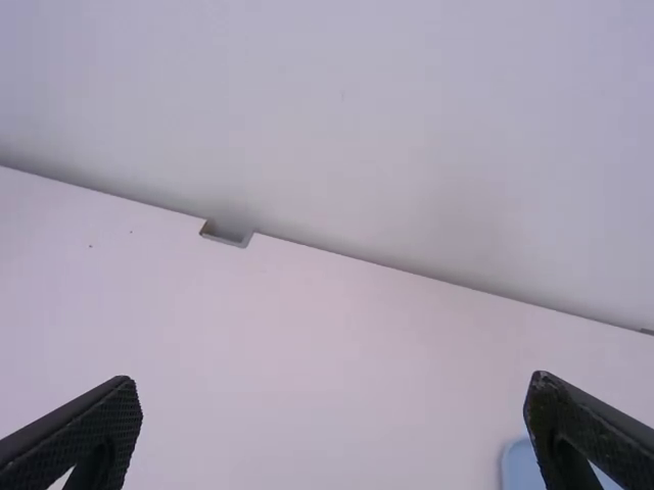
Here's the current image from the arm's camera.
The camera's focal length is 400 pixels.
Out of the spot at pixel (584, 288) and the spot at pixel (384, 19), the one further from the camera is the spot at pixel (584, 288).
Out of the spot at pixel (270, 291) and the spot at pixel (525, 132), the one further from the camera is the spot at pixel (270, 291).
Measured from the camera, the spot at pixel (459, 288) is 52.3 centimetres away.
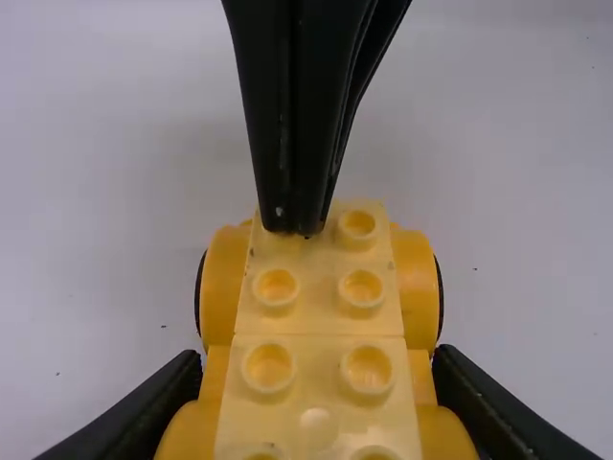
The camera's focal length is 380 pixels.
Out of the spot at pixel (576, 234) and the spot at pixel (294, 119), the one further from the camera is the spot at pixel (576, 234).
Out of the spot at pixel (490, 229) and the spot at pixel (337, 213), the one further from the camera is the spot at pixel (490, 229).
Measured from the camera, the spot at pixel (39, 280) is 12.3 centimetres away.
